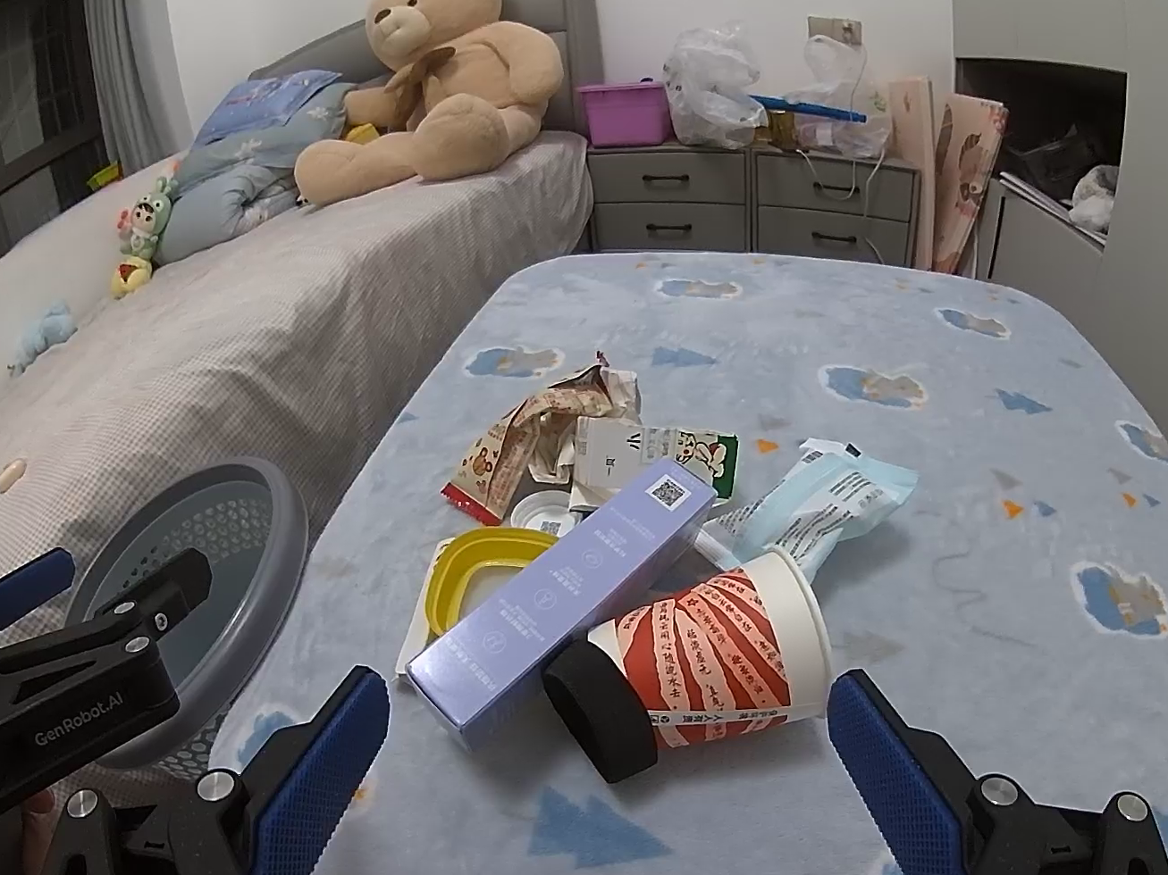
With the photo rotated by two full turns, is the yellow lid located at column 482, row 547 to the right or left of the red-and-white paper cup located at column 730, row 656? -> Left.
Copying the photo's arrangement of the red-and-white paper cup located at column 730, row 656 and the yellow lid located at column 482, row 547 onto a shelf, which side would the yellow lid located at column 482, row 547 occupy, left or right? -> Left.
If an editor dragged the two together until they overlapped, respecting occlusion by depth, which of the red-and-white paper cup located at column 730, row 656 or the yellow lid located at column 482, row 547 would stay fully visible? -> The red-and-white paper cup.
